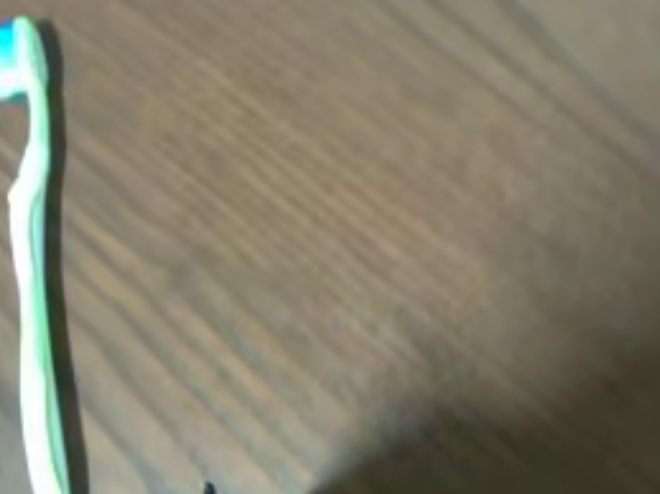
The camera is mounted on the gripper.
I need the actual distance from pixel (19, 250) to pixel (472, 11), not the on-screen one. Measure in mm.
Approx. 184 millimetres.

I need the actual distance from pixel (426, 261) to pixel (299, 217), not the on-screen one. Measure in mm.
Approx. 48 millimetres.

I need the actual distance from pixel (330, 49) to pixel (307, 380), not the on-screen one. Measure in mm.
Approx. 125 millimetres.

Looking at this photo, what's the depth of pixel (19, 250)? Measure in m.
Approx. 0.305 metres.

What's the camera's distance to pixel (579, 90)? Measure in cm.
Approx. 29.4 centimetres.

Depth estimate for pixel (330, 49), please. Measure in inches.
Approx. 12.5 inches.

